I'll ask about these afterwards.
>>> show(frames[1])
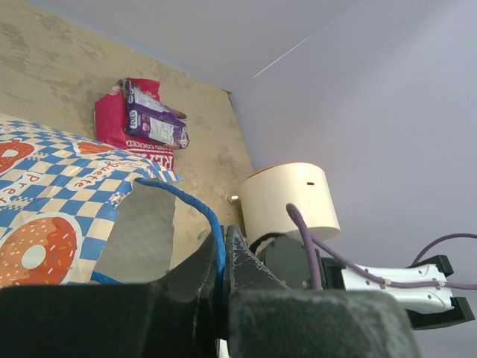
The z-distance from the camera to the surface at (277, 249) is 29.0 cm.
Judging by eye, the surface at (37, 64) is 53.2 cm from the camera.
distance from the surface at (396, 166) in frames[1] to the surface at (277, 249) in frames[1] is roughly 65.3 cm
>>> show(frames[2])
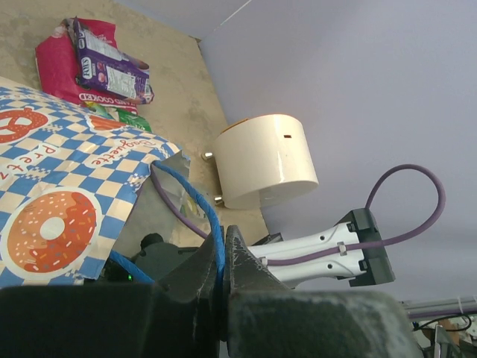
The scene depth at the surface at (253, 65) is 94.9 cm.
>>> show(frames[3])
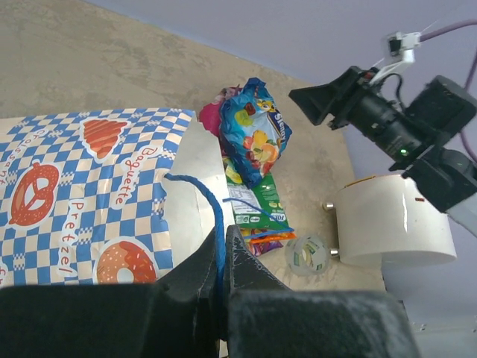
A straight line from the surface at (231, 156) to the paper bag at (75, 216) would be 40.3 cm long.
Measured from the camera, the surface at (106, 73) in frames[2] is 52.2 cm away.
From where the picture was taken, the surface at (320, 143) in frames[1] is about 93.6 cm away.
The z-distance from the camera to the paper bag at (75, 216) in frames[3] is 19.2 cm.
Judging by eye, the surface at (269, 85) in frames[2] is 92.9 cm from the camera.
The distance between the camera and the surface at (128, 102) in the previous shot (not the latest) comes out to 56.8 cm.
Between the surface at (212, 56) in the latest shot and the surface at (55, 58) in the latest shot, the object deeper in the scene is the surface at (212, 56) in the latest shot.
